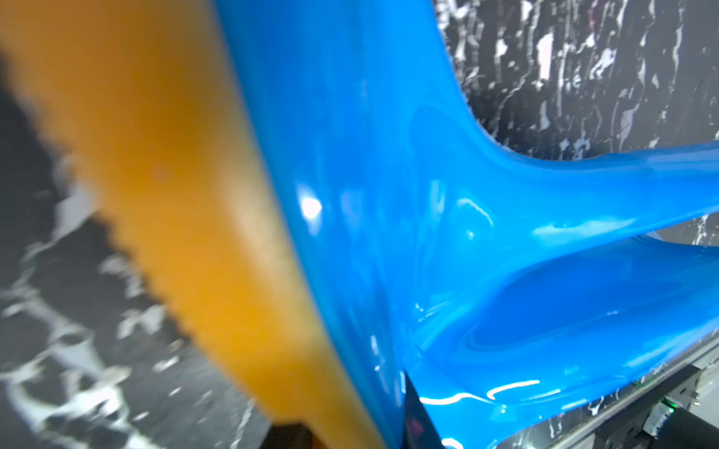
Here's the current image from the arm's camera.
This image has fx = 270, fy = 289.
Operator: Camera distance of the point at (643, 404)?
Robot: 0.297 metres, roughly.
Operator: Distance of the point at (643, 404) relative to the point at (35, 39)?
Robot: Somewhere around 0.505 metres.
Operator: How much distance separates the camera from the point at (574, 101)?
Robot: Looks like 0.156 metres.
